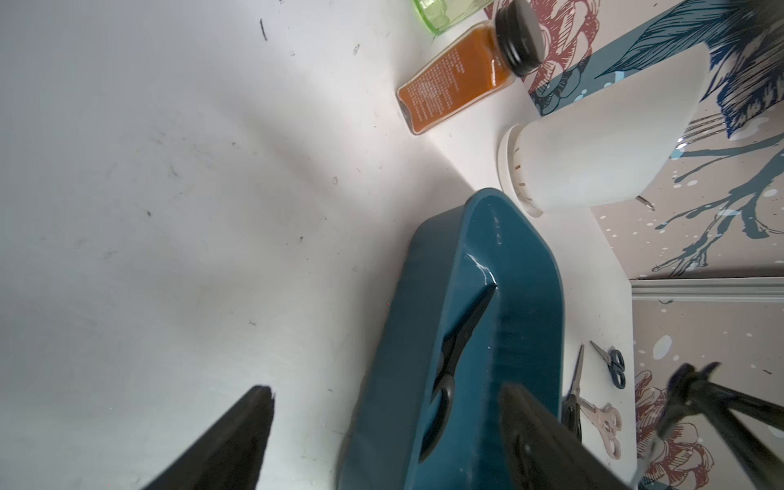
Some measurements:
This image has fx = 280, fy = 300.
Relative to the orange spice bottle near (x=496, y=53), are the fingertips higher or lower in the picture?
lower

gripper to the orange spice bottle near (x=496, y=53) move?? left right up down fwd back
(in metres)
0.073 to the right / 0.109 up / 0.155 forward

